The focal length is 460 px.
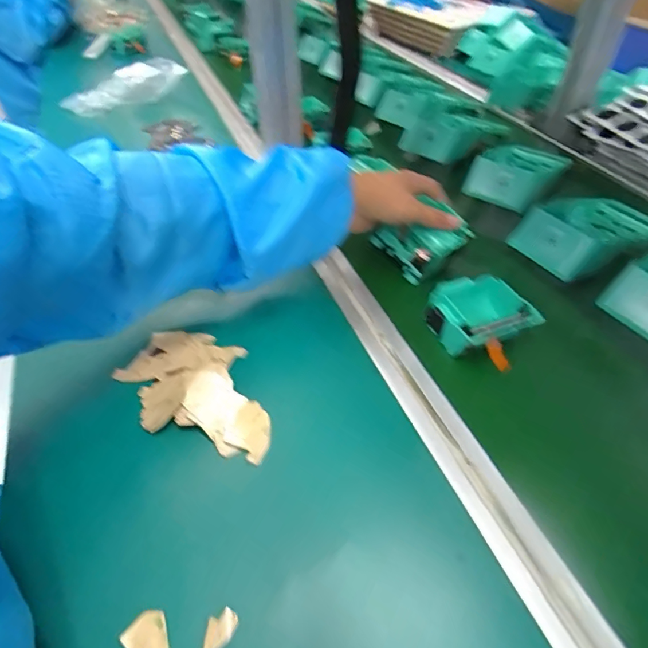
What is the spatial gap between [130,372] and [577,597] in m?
0.365

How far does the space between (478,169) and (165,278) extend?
1.307ft

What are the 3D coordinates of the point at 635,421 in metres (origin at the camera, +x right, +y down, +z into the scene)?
(0.244, 0.076, 0.361)

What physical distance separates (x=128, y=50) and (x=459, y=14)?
0.760 m

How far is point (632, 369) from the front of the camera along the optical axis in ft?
1.319

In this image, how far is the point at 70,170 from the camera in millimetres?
296

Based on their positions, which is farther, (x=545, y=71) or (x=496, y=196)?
(x=545, y=71)

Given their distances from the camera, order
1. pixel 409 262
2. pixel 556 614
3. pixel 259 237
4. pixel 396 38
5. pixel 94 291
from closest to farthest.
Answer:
pixel 556 614, pixel 94 291, pixel 259 237, pixel 409 262, pixel 396 38

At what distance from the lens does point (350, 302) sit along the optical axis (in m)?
0.464

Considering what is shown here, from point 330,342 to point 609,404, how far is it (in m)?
0.237

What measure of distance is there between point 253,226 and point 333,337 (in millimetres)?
127

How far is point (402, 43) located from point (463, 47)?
19.3 cm

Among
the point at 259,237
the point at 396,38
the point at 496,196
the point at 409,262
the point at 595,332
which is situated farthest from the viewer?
the point at 396,38

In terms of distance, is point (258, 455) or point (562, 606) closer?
point (562, 606)

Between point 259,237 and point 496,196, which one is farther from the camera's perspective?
point 496,196

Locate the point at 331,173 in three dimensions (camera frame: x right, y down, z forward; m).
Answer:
(0.006, -0.131, 0.399)

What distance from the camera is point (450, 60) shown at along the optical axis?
0.956 meters

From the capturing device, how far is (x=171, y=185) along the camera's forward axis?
34.4 cm

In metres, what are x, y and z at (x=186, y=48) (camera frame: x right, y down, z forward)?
(-0.320, -0.639, 1.068)

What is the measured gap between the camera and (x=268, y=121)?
53.5cm

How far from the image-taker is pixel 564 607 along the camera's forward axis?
27.1 cm

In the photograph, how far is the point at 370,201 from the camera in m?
0.437

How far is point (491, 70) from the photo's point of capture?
0.856 meters
